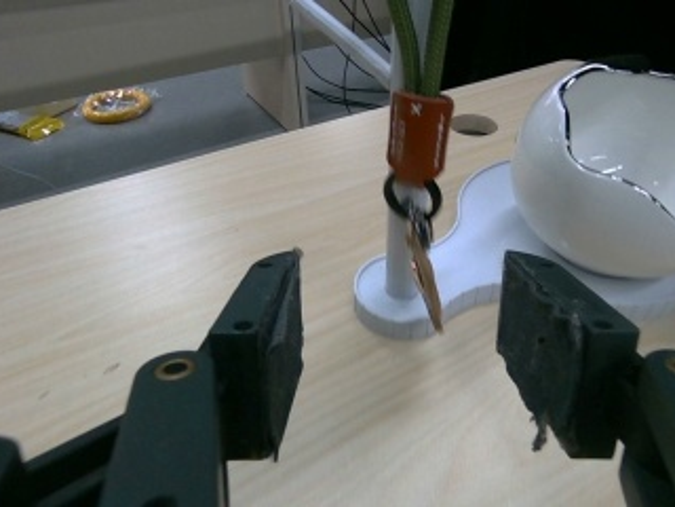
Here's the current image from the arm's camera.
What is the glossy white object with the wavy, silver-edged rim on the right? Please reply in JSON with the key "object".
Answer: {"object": "bowl"}
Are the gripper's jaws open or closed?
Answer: The gripper's jaws are open, with a wide gap between them.
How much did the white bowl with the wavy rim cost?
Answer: Can't tell from the photo.
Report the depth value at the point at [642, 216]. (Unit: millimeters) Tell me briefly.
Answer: The point at [642, 216] has a depth from the camera of 209 millimetres.
